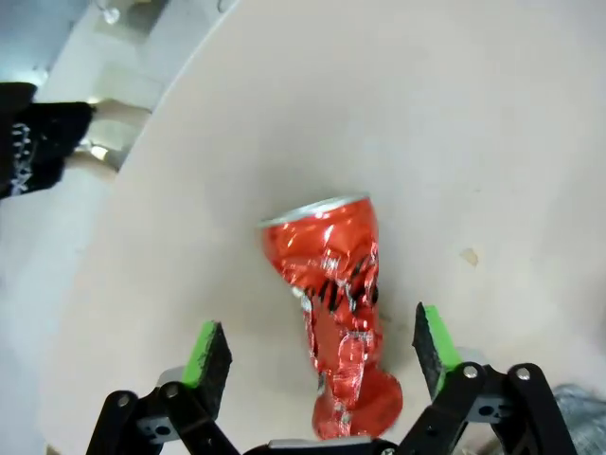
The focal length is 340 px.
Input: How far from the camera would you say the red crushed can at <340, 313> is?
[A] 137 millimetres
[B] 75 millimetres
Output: A
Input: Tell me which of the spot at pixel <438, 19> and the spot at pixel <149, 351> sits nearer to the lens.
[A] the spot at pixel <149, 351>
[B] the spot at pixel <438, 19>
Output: B
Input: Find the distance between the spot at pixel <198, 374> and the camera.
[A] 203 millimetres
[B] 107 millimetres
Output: B
